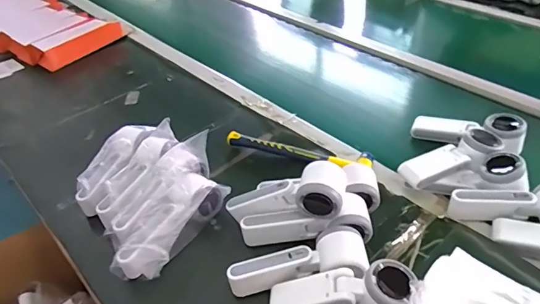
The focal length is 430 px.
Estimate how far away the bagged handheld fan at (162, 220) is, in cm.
58.2
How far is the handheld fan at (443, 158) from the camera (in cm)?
64.3
